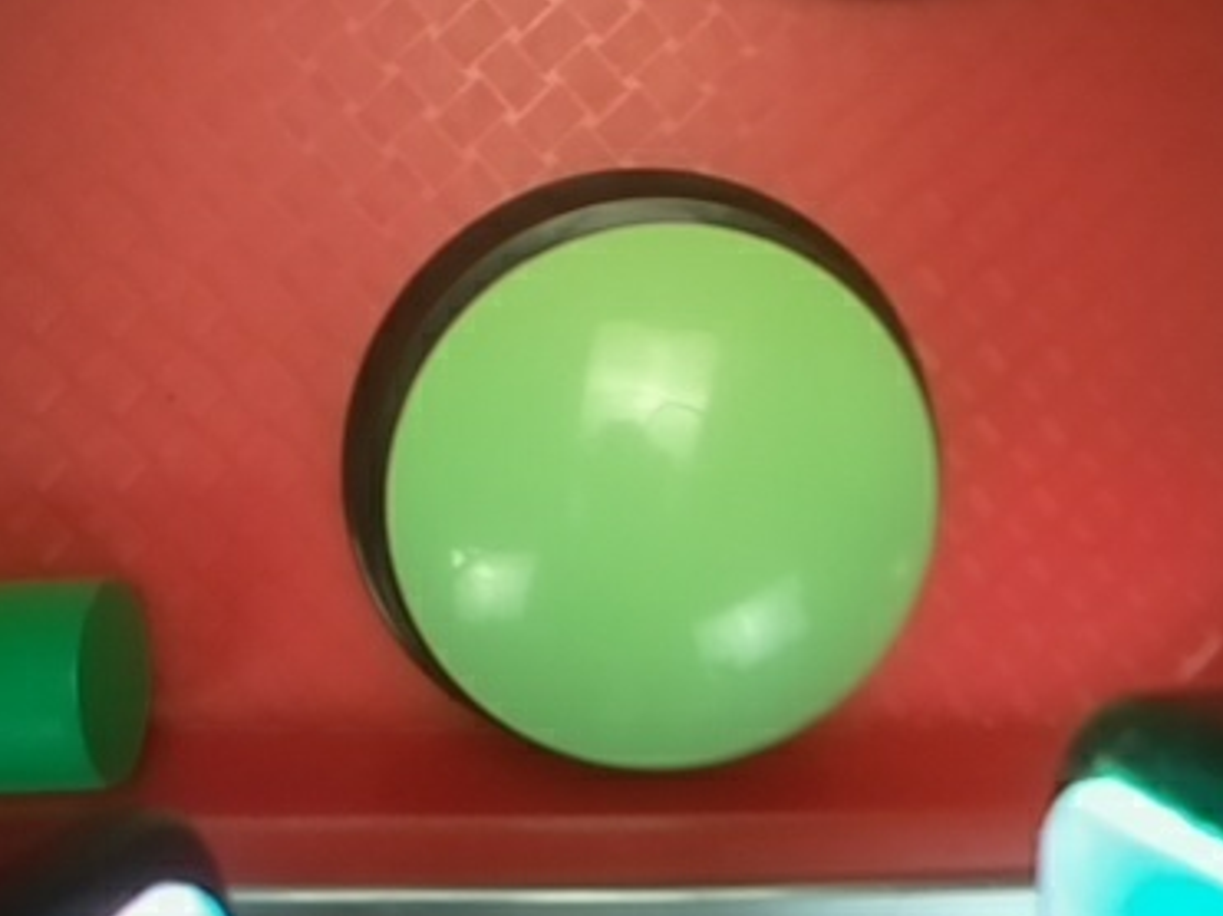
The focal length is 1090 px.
Give the position of the green button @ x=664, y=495 in the camera frame (x forward, y left, z up), in cm.

(14.0, -0.1, -0.2)

